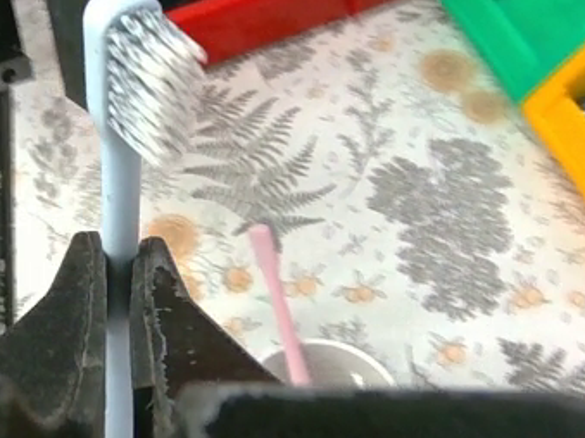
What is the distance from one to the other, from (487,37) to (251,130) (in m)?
0.176

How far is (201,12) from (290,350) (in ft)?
0.883

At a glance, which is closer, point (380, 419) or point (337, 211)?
point (380, 419)

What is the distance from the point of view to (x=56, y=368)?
7.9cm

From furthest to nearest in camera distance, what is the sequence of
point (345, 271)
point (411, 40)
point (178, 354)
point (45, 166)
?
point (411, 40), point (45, 166), point (345, 271), point (178, 354)

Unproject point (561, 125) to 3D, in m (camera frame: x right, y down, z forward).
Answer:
(0.163, -0.060, 0.506)

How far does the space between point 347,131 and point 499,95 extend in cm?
10.8

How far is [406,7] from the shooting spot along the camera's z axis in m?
0.613

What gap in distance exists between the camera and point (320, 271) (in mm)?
508

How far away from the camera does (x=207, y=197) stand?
1.772ft

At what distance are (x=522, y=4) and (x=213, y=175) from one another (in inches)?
10.63

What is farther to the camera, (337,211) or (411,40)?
(411,40)

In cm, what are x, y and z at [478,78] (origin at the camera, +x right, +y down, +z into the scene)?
(13.1, -10.3, 57.4)

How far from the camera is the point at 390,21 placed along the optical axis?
23.95 inches

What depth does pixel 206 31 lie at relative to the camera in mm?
550

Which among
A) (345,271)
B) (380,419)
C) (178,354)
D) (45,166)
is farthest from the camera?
(45,166)

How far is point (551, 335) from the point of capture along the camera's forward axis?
0.481m

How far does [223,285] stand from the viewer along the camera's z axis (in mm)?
506

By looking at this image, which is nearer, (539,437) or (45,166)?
(539,437)

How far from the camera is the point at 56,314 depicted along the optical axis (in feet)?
0.318

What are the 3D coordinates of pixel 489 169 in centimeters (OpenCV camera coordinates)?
(12.7, -3.4, 53.8)

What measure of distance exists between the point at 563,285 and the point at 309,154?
0.588 feet

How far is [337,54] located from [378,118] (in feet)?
0.226
